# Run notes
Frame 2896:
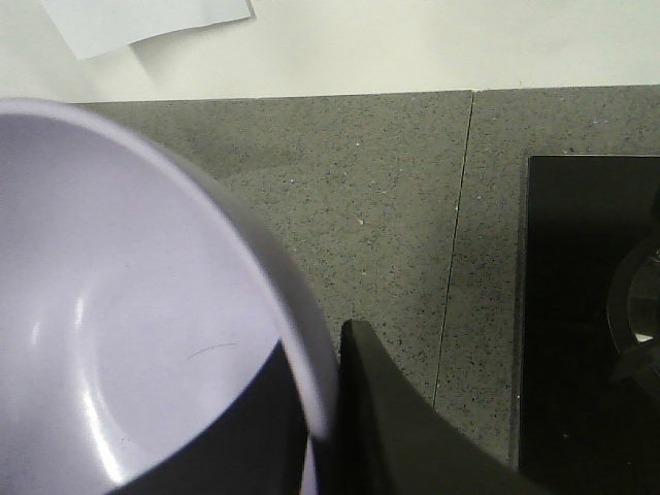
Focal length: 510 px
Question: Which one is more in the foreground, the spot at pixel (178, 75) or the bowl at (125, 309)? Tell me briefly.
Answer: The bowl at (125, 309), I think.

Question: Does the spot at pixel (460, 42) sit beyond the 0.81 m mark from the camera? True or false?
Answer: false

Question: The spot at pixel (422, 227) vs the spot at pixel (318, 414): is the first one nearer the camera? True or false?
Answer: false

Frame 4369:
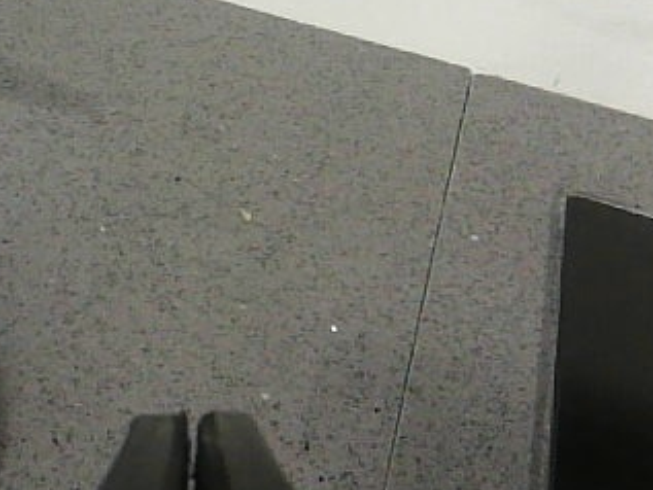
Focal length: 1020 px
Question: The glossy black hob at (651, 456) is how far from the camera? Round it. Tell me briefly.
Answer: Depth: 0.42 m.

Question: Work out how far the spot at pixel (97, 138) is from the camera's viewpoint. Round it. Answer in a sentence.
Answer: The camera is 0.50 m from the spot at pixel (97, 138).

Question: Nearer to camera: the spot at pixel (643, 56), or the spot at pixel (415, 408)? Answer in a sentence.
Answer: The spot at pixel (415, 408) is nearer.

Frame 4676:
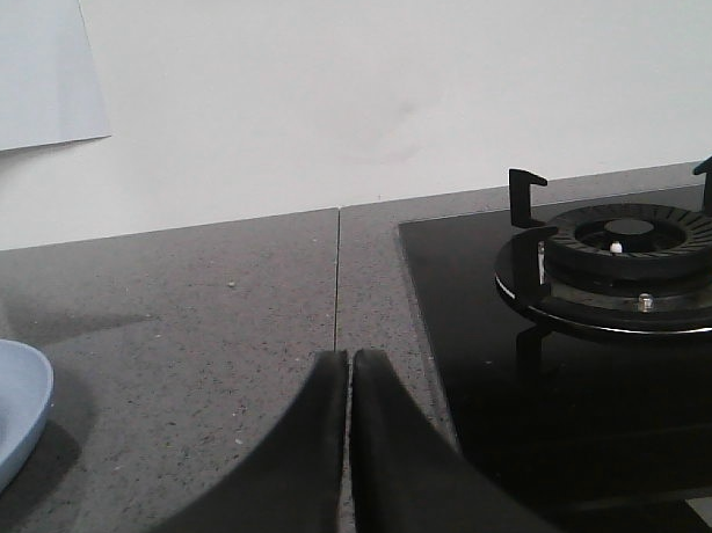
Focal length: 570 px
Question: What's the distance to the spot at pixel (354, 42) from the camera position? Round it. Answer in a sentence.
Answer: That's 0.58 m.

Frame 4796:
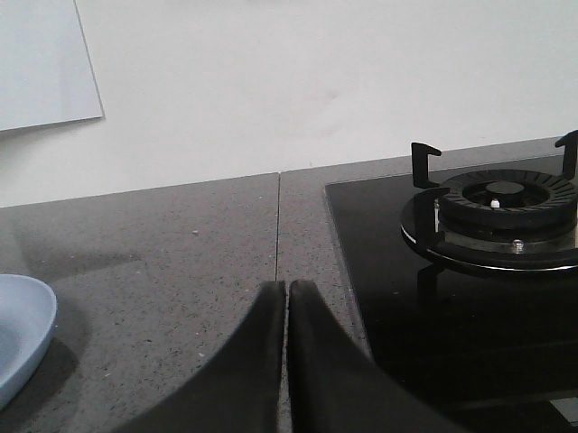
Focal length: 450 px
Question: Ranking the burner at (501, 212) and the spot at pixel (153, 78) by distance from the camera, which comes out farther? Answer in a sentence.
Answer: The more distant is the spot at pixel (153, 78).

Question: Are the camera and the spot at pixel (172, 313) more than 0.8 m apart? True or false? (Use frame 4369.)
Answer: false

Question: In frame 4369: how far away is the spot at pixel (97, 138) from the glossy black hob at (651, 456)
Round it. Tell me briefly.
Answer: Just about 0.28 m.

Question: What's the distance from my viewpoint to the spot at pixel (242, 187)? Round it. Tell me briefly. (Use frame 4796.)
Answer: 0.60 m or so.

